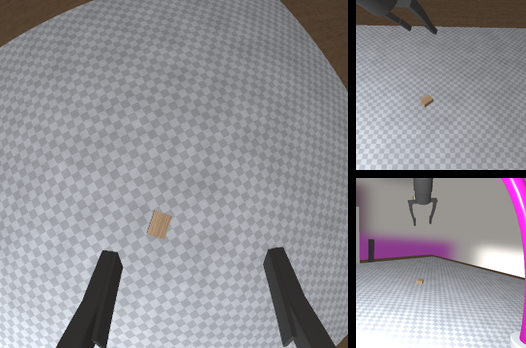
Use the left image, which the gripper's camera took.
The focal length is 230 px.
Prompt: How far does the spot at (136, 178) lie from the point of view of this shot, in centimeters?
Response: Approx. 40.1 cm.

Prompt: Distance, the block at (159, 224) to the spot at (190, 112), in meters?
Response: Approx. 0.213 m.

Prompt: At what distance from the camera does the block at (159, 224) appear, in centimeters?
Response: Approx. 37.7 cm.

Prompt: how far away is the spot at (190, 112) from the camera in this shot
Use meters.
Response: Approx. 0.431 m.

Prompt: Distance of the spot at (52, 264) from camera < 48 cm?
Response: Yes.

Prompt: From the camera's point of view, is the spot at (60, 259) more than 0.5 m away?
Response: No.

